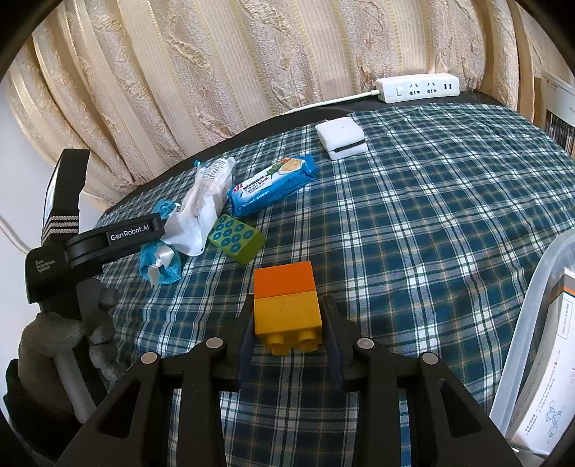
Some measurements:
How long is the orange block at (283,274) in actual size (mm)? Approximately 31 millimeters.
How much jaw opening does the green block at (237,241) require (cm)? It's about 3.2 centimeters across.
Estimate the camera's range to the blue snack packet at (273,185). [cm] The depth is 20.3 centimeters.
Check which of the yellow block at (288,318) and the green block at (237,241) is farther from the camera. Probably the green block.
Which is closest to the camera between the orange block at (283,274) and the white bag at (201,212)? It's the orange block.
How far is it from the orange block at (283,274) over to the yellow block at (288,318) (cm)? They're about 2.4 centimeters apart.
